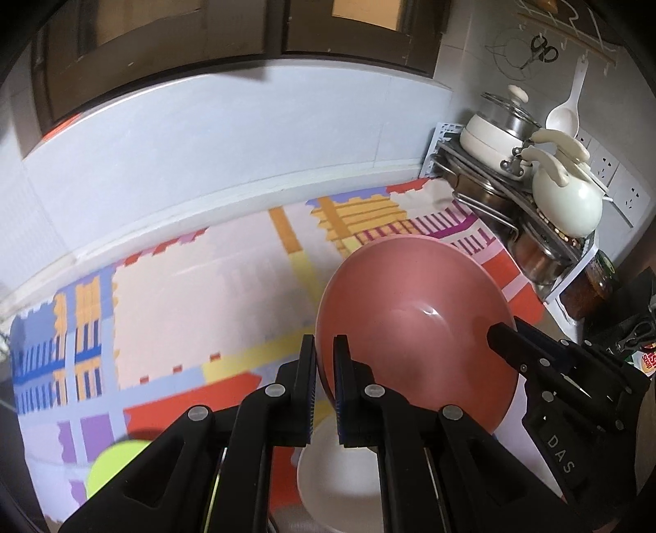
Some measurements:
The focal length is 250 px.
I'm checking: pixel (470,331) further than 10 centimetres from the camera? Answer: Yes
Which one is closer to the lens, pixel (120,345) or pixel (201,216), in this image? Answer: Pixel (120,345)
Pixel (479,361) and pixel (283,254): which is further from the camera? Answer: Pixel (283,254)
